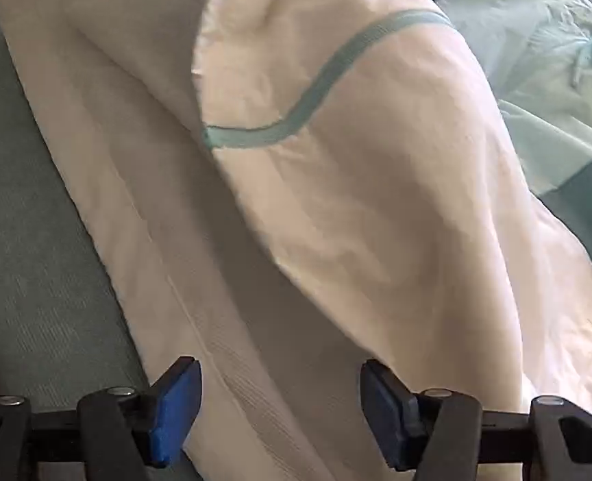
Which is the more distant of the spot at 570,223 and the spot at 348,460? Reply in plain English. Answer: It's the spot at 570,223.
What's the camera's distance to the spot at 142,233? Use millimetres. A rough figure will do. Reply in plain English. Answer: 205 millimeters.
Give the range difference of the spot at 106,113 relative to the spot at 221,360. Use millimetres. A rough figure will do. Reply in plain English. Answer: Just about 37 millimeters.
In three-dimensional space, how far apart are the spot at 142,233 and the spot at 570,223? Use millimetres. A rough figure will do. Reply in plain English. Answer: Straight line: 254 millimeters.
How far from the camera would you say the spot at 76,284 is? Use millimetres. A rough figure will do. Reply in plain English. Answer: Roughly 196 millimeters.
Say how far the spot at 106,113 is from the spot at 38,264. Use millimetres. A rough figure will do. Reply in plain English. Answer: Around 77 millimeters, point to point.
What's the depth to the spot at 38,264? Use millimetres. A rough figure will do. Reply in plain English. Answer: It's 196 millimeters away.
